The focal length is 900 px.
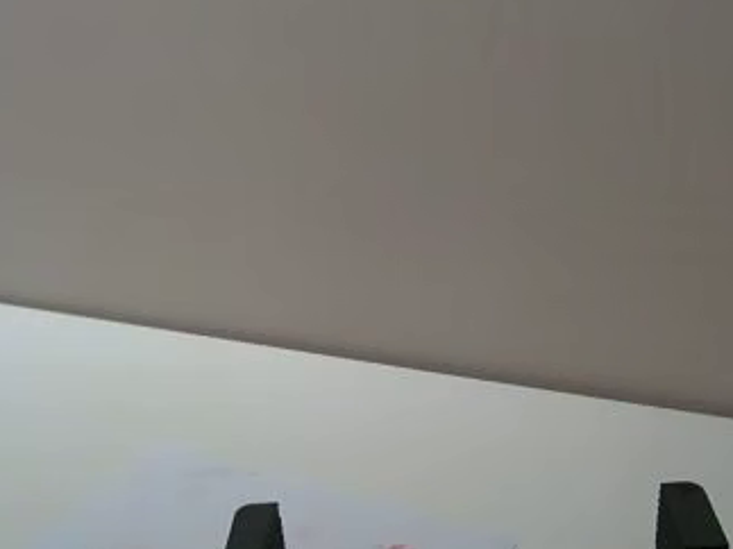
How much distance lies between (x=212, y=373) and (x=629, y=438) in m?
0.268

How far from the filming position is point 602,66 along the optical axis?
48.5cm

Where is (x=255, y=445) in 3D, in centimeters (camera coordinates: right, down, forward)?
(-6.2, 9.7, 51.1)

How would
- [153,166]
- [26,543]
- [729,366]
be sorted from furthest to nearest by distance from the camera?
1. [153,166]
2. [729,366]
3. [26,543]

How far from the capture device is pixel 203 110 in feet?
1.941

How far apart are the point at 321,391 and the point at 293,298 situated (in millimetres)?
79

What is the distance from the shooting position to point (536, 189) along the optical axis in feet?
1.720

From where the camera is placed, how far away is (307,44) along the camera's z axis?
1.796 feet

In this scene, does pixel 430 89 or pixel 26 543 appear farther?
pixel 430 89

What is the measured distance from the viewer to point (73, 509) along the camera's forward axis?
0.462m

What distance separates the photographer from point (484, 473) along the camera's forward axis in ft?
1.563

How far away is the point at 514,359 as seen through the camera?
568mm

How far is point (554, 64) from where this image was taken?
49.4 centimetres

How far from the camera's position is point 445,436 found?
51.1 cm

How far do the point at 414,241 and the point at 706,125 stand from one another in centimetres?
19.0

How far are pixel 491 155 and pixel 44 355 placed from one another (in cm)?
33.2

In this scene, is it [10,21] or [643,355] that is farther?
[10,21]

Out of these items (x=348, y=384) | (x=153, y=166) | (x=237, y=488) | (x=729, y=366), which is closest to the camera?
(x=237, y=488)

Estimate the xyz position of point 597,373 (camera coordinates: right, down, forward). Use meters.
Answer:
(0.145, 0.062, 0.550)

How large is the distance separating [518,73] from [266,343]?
0.260 m

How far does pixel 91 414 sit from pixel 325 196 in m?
0.195

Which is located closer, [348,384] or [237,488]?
[237,488]

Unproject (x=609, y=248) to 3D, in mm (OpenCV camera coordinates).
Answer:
(144, -15, 519)
